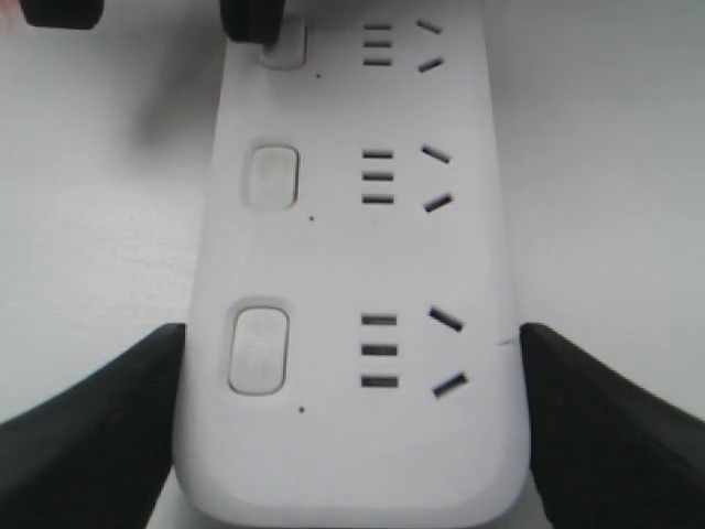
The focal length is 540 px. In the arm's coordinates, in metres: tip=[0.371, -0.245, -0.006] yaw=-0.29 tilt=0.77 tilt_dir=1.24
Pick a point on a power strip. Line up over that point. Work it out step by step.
Power strip: at (332, 266)
Spot straight below the gripper: (358, 384)
Gap right in the picture ≈ -0.007 m
Gap up in the picture ≈ 0.024 m
Picture right, in the arm's axes = (cos(yaw), sin(yaw)) = (cos(-0.29), sin(-0.29)) = (0.958, -0.286)
Picture up, in the arm's axes = (-sin(yaw), cos(yaw)) = (0.286, 0.958)
Move = gap right · picture right + gap up · picture up = -0.007 · (0.958, -0.286) + 0.024 · (0.286, 0.958) = (0.000, 0.025) m
Target = tip + move = (0.371, -0.245) + (0.000, 0.025) = (0.371, -0.220) m
Length of the move = √(0.000² + 0.025²) = 0.025 m
Lined up already (within 0.02 m)? 0.025 ≥ 0.02, so no
